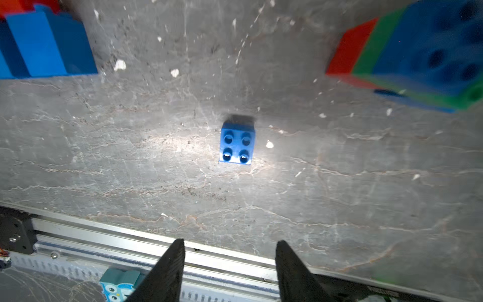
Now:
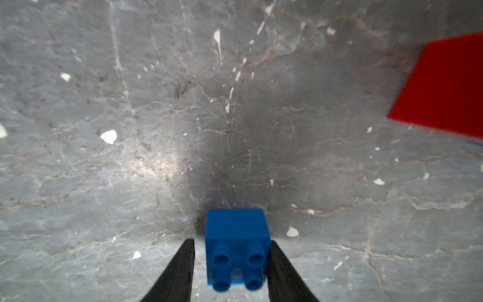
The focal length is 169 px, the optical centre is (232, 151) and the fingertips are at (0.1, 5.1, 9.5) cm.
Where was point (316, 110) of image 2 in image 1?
[284, 66]
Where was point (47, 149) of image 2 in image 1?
[143, 77]
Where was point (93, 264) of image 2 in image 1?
[154, 152]
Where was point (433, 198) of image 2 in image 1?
[357, 130]
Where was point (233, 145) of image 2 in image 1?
[238, 83]
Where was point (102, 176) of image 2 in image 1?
[167, 95]
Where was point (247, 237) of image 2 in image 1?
[241, 131]
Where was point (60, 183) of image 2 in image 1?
[145, 98]
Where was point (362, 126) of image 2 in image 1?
[311, 78]
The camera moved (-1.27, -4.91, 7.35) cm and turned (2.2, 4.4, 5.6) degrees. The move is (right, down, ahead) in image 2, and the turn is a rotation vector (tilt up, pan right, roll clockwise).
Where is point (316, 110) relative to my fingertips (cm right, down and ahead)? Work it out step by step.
In image 1: (284, 66)
Lens distortion: small
Without the rotation = (284, 66) rotated by (-2.2, -4.4, -5.6) degrees = (261, 72)
Shift in x = 261 - 316 = -55 px
Pixels from centre = 261 - 232 = 29 px
Depth = (focal length · move right - pixels from centre · move ahead) / shift = (169 · (-1.27) - 29 · 7.35) / (-55) = (-214.63 - 213.15) / (-55) = -427.78 / (-55) = 7.8 cm
Right of the camera = (x - centre x) · depth / focal length = (316 - 232) · 7.8 / 169 = 3.9 cm
Down from the camera = (y - centre y) · depth / focal length = (110 - 151) · 7.8 / 169 = -1.9 cm
Offset = (right, down, depth) - fingertips = (3.9, -1.9, 7.8) - (0.1, 5.1, 9.5) = (3.8, -7.0, -1.7) cm
Is that point where the fingertips would close? no
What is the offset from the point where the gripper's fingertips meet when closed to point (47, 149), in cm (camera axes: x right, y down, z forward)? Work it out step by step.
In image 1: (143, 77)
Lens distortion: small
Without the rotation = (143, 77) rotated by (-2.2, -4.4, -5.6) degrees = (120, 91)
Shift in x = 120 - 47 = 73 px
Pixels from centre = 120 - 232 = -112 px
Depth = (focal length · move right - pixels from centre · move ahead) / shift = (169 · (-1.27) - (-112) · 7.35) / 73 = (-214.63 - (-823.2)) / 73 = 608.57 / 73 = 8.3 cm
Right of the camera = (x - centre x) · depth / focal length = (47 - 232) · 8.3 / 169 = -9.1 cm
Down from the camera = (y - centre y) · depth / focal length = (149 - 151) · 8.3 / 169 = -0.1 cm
Offset = (right, down, depth) - fingertips = (-9.1, -0.1, 8.3) - (0.1, 5.1, 9.5) = (-9.2, -5.2, -1.2) cm
Is that point where the fingertips would close? no
